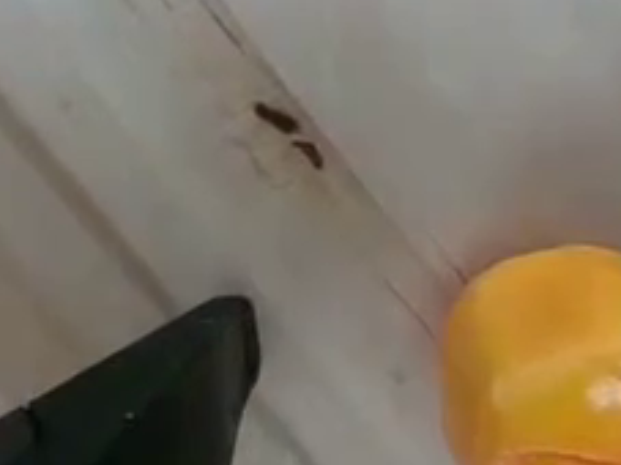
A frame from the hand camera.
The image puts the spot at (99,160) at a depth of 10.2 cm.
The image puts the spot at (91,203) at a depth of 10.3 cm.
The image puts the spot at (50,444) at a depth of 7.0 cm.
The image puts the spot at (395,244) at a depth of 10.6 cm.
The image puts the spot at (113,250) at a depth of 10.5 cm.
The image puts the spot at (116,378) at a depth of 8.3 cm.
